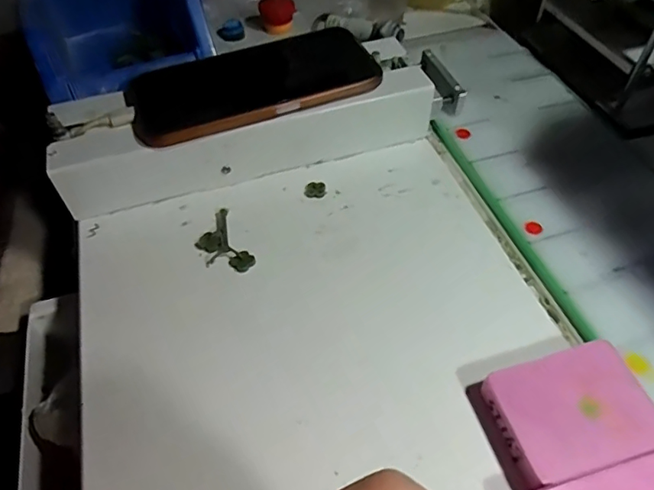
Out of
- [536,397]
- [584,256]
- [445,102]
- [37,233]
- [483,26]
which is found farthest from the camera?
[483,26]

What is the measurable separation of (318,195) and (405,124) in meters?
0.084

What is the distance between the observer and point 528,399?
0.241 metres

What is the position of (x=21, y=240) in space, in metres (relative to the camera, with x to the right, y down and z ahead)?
(-0.251, -0.003, 0.418)

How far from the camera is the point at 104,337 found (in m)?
0.282

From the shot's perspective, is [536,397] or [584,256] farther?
[584,256]

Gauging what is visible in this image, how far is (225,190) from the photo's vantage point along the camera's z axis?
0.352 metres

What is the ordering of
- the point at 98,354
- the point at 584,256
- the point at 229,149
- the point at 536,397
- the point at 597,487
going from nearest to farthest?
the point at 597,487 < the point at 536,397 < the point at 98,354 < the point at 584,256 < the point at 229,149

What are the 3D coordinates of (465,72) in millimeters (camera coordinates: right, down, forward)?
(114, -142, 421)

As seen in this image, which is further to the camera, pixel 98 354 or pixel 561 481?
pixel 98 354

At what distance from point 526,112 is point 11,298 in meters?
0.411

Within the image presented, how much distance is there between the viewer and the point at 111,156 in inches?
12.40

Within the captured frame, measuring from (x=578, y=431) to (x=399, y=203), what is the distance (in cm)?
17.3

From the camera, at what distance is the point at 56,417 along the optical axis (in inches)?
11.48

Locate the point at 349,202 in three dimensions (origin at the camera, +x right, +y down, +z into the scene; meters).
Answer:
(0.015, -0.029, 0.347)

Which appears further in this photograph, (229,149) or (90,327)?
(229,149)

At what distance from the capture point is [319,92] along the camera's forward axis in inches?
12.73

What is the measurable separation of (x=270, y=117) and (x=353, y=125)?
6.1cm

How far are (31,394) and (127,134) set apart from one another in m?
0.173

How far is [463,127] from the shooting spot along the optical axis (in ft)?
1.243

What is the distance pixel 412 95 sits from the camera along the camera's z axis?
35.2cm

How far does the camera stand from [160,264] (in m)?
0.316
